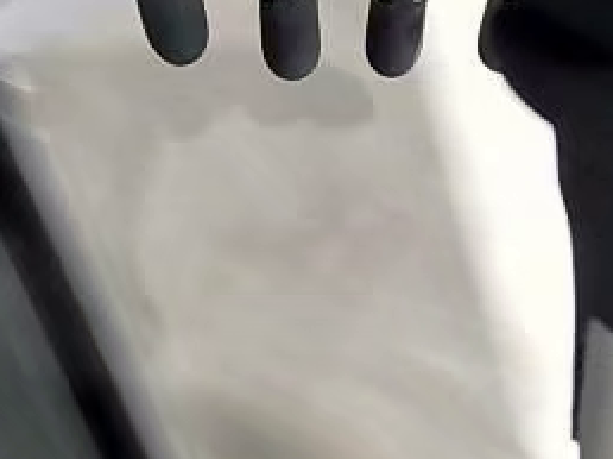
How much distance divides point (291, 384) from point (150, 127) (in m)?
0.112

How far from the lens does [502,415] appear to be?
0.260 meters

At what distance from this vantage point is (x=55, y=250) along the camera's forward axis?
1.043 ft

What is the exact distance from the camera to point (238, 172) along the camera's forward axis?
0.269 m

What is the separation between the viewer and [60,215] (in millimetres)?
310

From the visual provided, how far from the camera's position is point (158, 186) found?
0.286 metres

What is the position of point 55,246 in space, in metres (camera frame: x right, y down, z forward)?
(-0.101, 0.007, 0.317)

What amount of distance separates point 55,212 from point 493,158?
177mm

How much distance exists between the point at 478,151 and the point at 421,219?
0.030m

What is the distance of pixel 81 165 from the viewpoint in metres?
0.298

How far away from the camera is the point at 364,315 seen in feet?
0.881

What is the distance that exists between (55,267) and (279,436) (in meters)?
0.116

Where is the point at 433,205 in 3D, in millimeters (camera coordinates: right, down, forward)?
(43, -8, 243)

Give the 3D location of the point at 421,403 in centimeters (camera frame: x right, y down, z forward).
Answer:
(4.3, 6.5, 27.2)

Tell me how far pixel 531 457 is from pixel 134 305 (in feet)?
0.549

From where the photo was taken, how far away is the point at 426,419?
273 millimetres

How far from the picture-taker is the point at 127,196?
294mm

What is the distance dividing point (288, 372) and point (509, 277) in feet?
0.320
